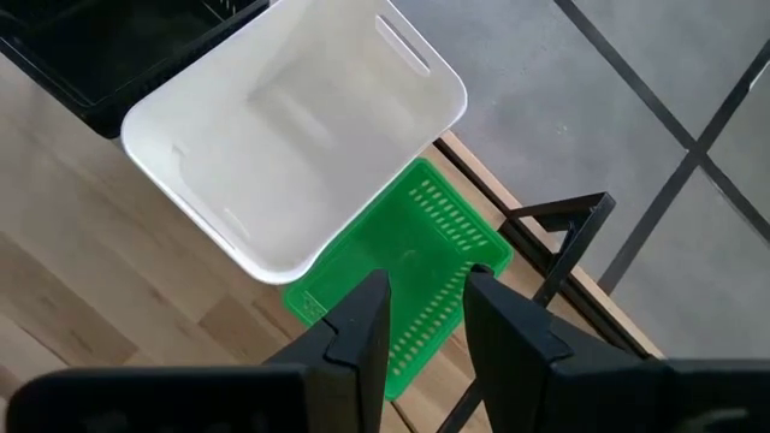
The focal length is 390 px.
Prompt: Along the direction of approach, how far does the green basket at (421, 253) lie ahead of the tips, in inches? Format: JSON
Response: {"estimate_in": 9.0}

